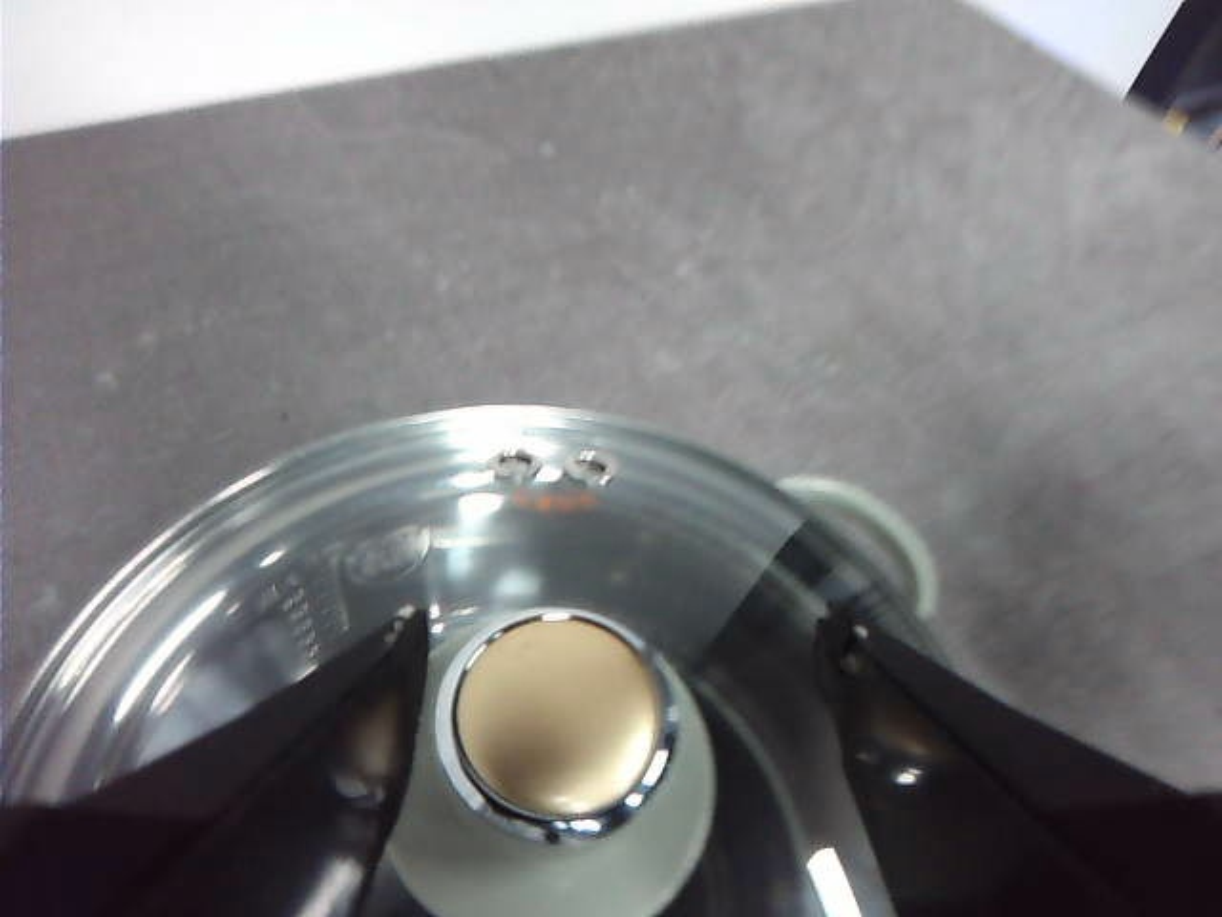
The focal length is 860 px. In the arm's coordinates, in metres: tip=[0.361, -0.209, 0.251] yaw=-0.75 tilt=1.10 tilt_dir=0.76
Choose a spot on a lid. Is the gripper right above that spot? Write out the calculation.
Lid: at (461, 575)
Where the gripper would land: (597, 746)
Gap right in the image ≈ -0.038 m
Gap up in the image ≈ 0.092 m
Image right, in the arm's axes = (cos(yaw), sin(yaw)) = (cos(-0.75), sin(-0.75)) = (0.732, -0.682)
Image up, in the arm's axes = (-sin(yaw), cos(yaw)) = (0.682, 0.732)
Move = gap right * image right + gap up * image up = -0.038 * (0.732, -0.682) + 0.092 * (0.682, 0.732) = (0.035, 0.093) m
Goal = tip + move = (0.361, -0.209) + (0.035, 0.093) = (0.396, -0.116) m
Distance to move = sqrt(0.035^2 + 0.093^2) = 0.099 m
Lined up (within 0.02 m)? 0.099 >= 0.02, so no
